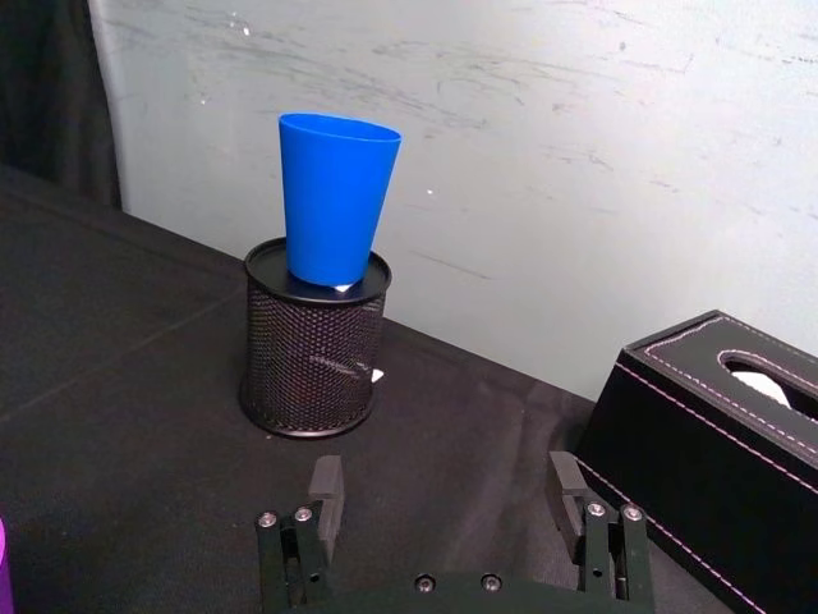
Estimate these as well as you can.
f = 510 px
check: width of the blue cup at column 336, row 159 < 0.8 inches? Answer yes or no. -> no
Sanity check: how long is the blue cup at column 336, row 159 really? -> approx. 3.6 inches
